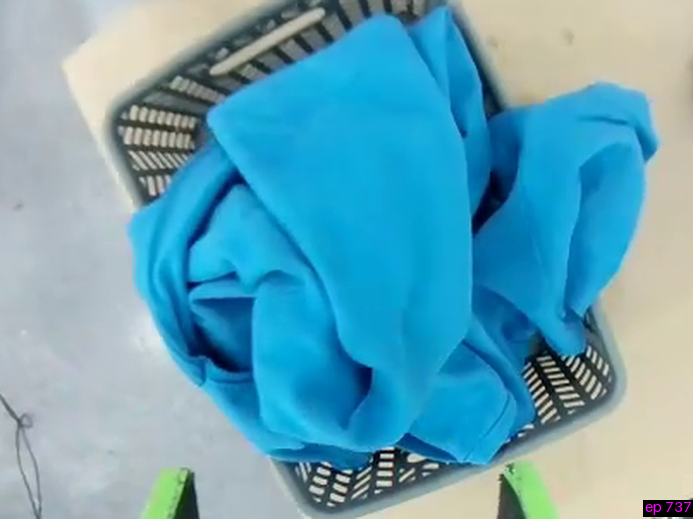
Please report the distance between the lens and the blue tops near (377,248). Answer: 25.4 cm
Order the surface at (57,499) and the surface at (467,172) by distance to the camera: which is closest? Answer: the surface at (467,172)
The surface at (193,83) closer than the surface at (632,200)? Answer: nope
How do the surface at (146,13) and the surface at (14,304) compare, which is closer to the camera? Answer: the surface at (146,13)
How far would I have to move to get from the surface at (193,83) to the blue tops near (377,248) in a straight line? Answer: 20.4 cm
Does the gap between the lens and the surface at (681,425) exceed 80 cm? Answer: nope
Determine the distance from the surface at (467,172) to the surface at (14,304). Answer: 154.4 cm
